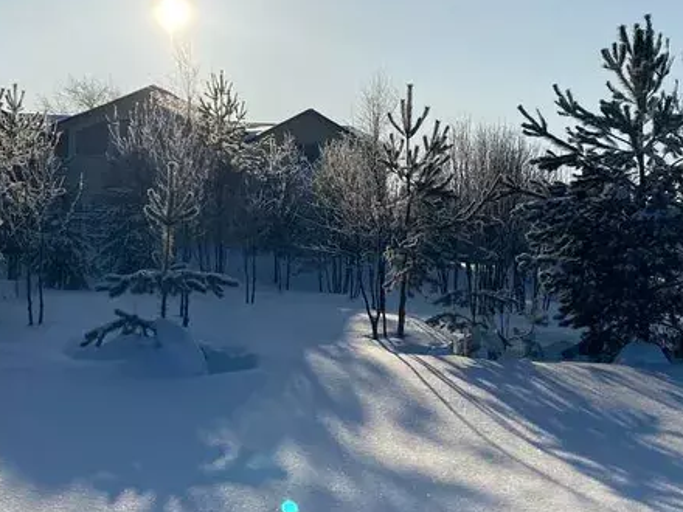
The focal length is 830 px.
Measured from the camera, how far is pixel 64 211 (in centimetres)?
2448

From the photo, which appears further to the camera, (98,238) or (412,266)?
(98,238)

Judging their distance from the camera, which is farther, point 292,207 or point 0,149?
point 292,207

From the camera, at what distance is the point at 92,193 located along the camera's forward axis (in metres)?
33.9

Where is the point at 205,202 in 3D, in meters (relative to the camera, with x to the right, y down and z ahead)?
(-4.60, -1.81, 27.61)

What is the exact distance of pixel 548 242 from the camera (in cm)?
1462

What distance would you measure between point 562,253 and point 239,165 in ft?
56.7

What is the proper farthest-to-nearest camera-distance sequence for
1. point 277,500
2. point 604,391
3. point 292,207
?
point 292,207 → point 604,391 → point 277,500

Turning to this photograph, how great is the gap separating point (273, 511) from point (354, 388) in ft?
16.3

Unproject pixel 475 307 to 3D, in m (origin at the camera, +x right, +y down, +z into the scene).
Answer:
(2.98, 1.19, 19.80)

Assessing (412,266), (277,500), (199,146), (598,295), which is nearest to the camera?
(277,500)

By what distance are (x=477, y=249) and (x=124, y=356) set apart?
14421mm

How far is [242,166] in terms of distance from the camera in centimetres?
2974

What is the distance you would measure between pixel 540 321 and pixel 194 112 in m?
15.5

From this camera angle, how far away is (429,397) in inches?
411

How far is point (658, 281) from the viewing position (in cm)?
1386

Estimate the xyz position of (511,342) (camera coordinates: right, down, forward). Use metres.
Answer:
(3.01, 1.57, 15.85)

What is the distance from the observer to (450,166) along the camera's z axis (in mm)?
28598

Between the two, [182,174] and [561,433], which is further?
[182,174]

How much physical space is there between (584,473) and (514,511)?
148 cm

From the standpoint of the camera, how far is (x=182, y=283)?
1503 cm

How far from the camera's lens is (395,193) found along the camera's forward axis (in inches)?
744

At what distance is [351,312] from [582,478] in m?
15.5
